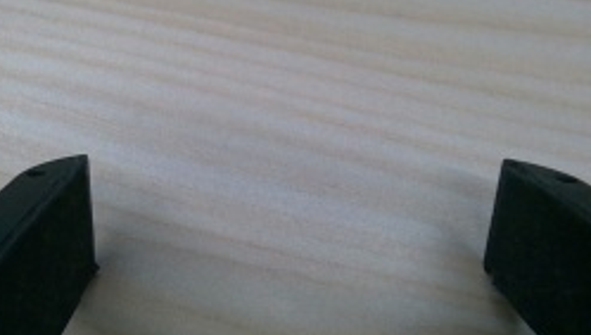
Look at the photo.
> what is distance of point (155, 196) to the camera
Give it in cm.
~10.7 cm
> Please report the distance between the lens and point (17, 314). Give it in cm.
~6.2 cm
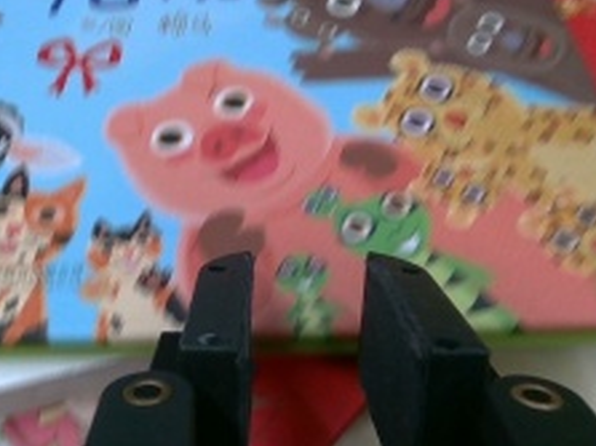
> what is distance of point (463, 1) to the camera
Give it in cm.
~17.0 cm
> Please report the distance between the lens and point (332, 129). Give it in cm.
~13.2 cm
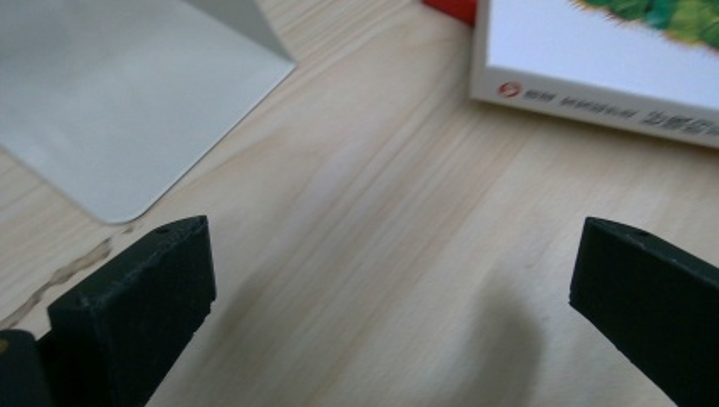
> what is distance of point (418, 148) to the camera
Give it in cm.
~12.9 cm
> Please report the distance between the lens and point (245, 209). Give it in cm.
~11.5 cm
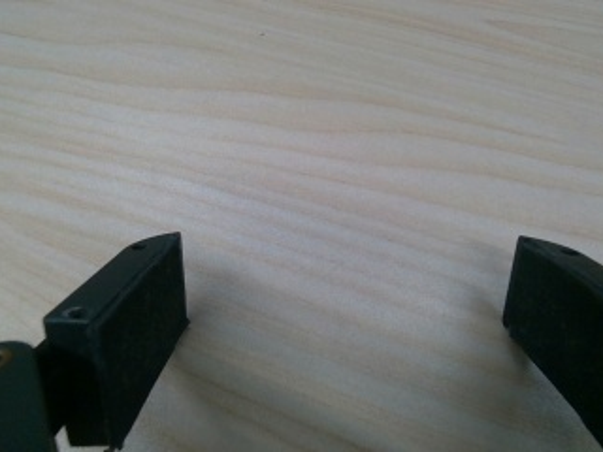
> what is distance of point (568, 64) to the camera
Give it in cm.
~14.7 cm
> Please report the distance between the lens and point (398, 371). Give it in cm.
~9.5 cm
